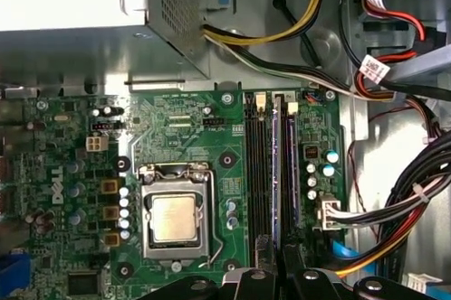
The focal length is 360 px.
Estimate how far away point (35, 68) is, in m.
0.189
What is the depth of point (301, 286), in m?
0.105
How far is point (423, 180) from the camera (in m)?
0.201
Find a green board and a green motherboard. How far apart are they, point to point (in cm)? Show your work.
Green board: pixel (163, 130), depth ~ 25.4 cm
Green motherboard: pixel (105, 159), depth ~ 25.3 cm
Offset across the image ~ 4.6 cm
Depth offset = 25.4 - 25.3 = 0.1 cm
Straight-line distance = sqrt(offset across the image**2 + depth offset**2) = sqrt(4.6**2 + 0.1**2) = 4.6 cm
